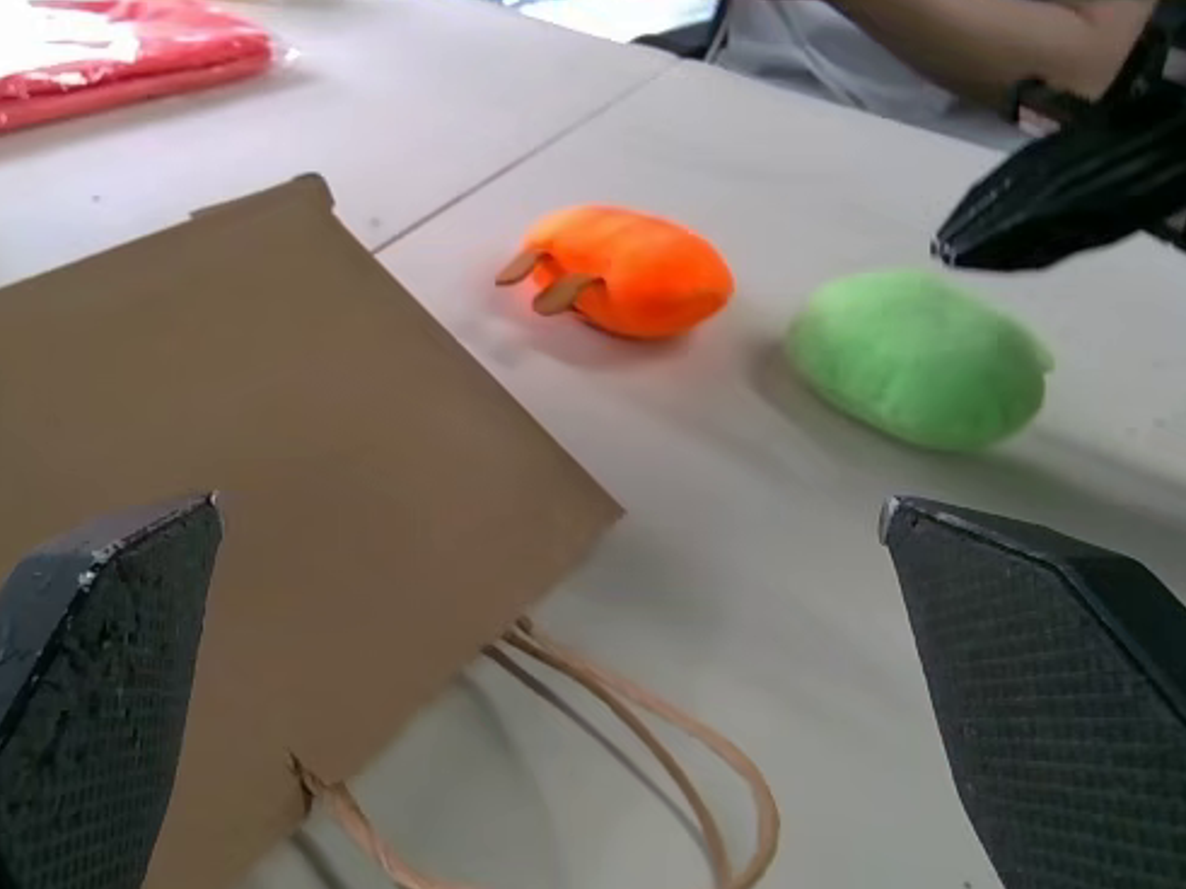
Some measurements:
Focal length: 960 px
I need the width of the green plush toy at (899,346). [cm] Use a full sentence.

In reality, the green plush toy at (899,346) is 9.0 cm wide.

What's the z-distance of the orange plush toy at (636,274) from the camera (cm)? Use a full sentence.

The distance between the lens and the orange plush toy at (636,274) is 37.1 cm.

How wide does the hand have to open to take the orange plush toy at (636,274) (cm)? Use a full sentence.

The span of the orange plush toy at (636,274) from edge to edge is 4.8 cm.

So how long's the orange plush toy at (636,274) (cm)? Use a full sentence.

In the real world, the longest dimension of the orange plush toy at (636,274) is about 8.5 cm.

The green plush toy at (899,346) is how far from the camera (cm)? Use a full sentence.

In this image, the depth of the green plush toy at (899,346) is roughly 35.2 cm.

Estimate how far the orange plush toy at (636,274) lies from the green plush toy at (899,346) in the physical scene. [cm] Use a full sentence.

The distance of the green plush toy at (899,346) from the orange plush toy at (636,274) is about 10.0 cm.

